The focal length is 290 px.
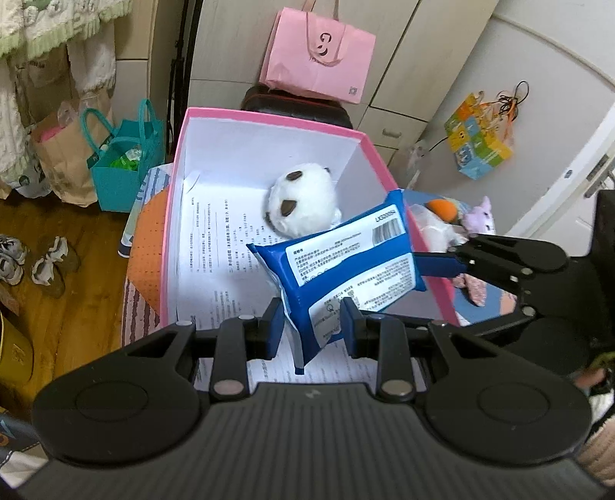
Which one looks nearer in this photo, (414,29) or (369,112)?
(414,29)

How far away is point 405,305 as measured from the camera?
0.250 meters

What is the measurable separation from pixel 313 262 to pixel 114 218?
3.665ft

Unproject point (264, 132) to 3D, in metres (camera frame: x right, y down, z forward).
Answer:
(-0.049, -0.112, 0.290)

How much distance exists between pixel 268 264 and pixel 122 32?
1.089 meters

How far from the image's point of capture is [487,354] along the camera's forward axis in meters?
0.069

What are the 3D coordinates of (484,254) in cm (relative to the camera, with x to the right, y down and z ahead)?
(12.4, 1.2, 17.7)

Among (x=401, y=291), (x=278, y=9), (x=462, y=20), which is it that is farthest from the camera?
(x=462, y=20)

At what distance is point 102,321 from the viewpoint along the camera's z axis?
72.7 cm

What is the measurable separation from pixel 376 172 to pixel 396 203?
0.115m

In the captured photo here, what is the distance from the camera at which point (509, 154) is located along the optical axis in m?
0.778

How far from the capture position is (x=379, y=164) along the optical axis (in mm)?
297

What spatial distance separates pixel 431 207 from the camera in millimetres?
457

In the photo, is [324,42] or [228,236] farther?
[324,42]

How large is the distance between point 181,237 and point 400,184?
1.198 m

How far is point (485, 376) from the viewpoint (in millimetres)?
56

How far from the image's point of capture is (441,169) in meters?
1.151
